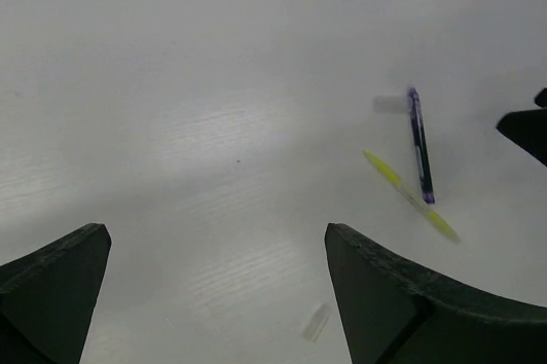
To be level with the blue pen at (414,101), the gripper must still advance 23.0 centimetres.
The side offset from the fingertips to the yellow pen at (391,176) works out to 15.8 centimetres right.
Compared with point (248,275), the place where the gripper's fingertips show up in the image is higher.
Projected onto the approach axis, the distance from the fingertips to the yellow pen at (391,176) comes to 16.5 centimetres.
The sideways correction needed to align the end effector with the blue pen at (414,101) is 18.7 centimetres right.
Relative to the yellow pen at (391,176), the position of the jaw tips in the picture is lower.
